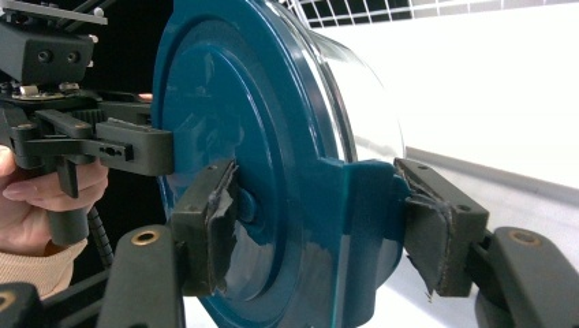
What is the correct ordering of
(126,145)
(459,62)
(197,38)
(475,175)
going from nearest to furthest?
1. (197,38)
2. (126,145)
3. (475,175)
4. (459,62)

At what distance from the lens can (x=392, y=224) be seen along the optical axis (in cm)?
8.4

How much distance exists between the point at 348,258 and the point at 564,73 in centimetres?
45.0

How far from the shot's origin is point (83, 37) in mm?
200

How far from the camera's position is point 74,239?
0.233m

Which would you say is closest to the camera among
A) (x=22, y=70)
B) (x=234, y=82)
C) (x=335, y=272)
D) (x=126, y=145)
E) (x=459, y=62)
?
(x=335, y=272)

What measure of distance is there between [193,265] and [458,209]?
0.061m

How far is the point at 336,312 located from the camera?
2.88 inches

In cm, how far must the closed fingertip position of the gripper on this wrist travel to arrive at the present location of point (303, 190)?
3.5

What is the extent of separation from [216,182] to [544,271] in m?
0.073

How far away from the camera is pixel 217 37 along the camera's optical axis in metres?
0.103

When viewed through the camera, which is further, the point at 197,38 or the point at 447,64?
the point at 447,64

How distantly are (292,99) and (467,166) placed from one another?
0.365 m

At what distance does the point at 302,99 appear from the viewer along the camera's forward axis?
0.246 feet

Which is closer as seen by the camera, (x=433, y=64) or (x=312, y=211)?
(x=312, y=211)

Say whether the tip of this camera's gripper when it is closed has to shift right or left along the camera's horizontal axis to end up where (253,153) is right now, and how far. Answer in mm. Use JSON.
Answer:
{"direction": "left", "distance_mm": 20}

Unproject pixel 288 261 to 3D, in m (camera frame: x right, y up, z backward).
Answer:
(0.000, -0.029, -0.088)

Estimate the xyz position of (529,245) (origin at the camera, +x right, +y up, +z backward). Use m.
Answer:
(0.050, -0.017, -0.062)

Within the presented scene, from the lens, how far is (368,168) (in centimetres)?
6.7

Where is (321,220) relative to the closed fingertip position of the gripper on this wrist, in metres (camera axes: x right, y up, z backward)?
(-0.001, -0.006, 0.039)

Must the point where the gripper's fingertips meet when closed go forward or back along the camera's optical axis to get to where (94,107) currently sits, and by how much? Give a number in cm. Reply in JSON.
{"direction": "forward", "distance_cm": 9.6}

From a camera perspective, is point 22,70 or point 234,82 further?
point 22,70

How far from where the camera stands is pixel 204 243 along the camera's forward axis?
0.067 metres

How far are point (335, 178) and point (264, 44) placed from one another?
43 millimetres

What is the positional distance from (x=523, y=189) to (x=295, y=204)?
1.141ft

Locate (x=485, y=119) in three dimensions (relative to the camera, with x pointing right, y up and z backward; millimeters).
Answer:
(264, 60, -393)

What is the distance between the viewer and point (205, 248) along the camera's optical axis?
6.7 cm
